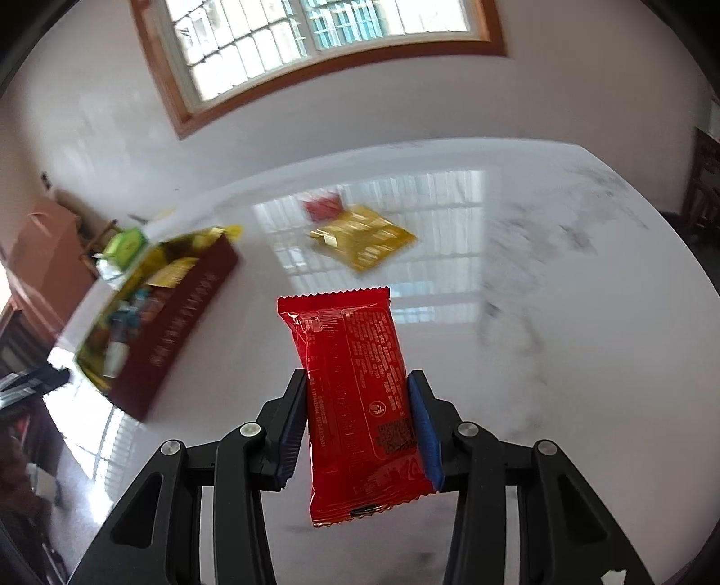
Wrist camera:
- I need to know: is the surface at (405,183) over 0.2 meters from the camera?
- yes
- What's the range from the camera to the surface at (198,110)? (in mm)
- Roughly 950 millimeters.
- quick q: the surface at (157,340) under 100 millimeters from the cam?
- no
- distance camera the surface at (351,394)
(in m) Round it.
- It's about 0.10 meters away.
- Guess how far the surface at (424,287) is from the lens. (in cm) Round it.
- Estimated at 21 centimeters.
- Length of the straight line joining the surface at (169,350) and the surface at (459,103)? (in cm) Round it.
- ~116 centimeters
